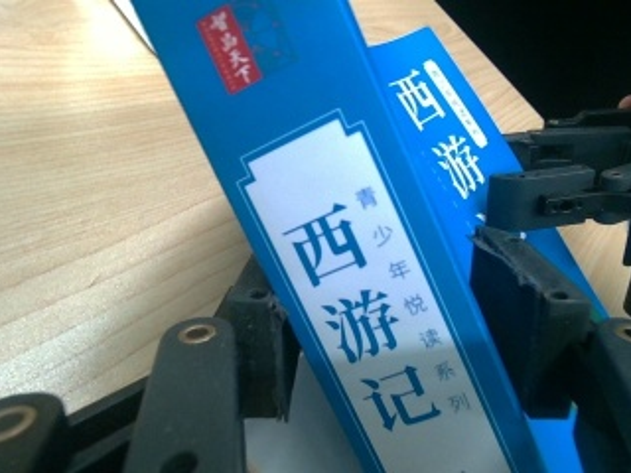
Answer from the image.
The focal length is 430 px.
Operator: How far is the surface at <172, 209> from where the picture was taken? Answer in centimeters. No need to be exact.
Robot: 18 cm
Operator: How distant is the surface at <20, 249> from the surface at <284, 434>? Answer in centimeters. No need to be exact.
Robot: 11 cm
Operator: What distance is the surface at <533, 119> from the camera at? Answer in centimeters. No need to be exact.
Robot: 43 cm
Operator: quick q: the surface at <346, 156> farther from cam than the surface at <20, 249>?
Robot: no
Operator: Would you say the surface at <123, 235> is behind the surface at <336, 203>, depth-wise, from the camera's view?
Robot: yes
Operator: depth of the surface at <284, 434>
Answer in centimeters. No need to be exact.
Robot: 15 cm
